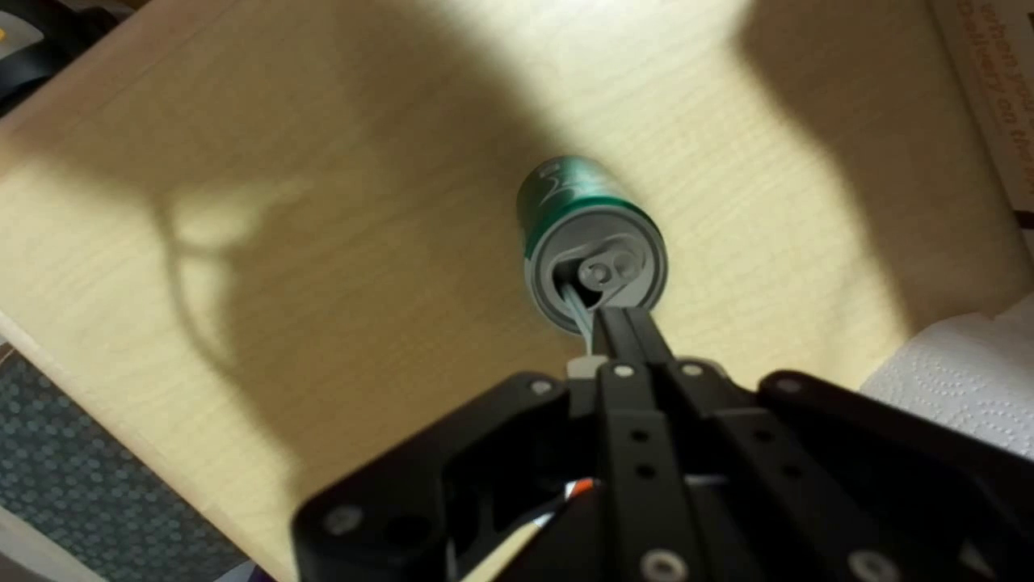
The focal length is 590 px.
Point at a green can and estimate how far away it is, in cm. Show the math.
Location: (594, 243)
Endpoints: (524, 262), (647, 215)
Apparent size = sqrt((647 - 524)**2 + (262 - 215)**2) = 132 px
Actual size ~ 4.9 cm
Distance = focal length * actual size / apparent size = 590 * 4.9 / 132 = 21.9 cm
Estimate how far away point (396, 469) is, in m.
0.10
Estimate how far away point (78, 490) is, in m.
0.73
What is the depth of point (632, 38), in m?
0.29
